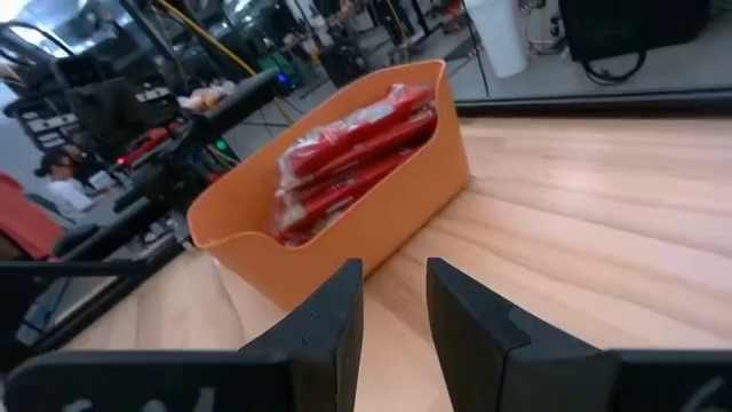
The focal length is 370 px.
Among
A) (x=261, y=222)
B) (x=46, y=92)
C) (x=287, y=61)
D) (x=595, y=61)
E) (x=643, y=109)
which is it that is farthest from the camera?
(x=287, y=61)

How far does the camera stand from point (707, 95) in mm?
297

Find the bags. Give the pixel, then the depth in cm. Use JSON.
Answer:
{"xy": [356, 161], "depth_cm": 34.7}

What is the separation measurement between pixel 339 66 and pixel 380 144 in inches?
181.54

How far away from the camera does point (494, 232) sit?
1.025 ft

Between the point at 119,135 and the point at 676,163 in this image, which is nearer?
the point at 676,163

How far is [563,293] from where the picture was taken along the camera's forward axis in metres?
0.235

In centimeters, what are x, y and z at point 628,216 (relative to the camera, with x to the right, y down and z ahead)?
(18.5, 0.7, 25.7)

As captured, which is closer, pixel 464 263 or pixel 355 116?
pixel 464 263

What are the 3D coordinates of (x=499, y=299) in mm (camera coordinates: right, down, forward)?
(29, 19, 78)

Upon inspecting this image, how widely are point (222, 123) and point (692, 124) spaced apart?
37.61 inches

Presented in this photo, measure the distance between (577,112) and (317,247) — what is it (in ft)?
1.013

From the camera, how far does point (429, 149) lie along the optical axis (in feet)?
1.094

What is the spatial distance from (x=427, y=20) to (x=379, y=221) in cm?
415.9

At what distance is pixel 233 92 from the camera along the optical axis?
3.538 feet

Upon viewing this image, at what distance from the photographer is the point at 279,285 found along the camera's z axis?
0.307m

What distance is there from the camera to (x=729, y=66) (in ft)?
5.274

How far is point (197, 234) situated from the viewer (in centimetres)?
33.4
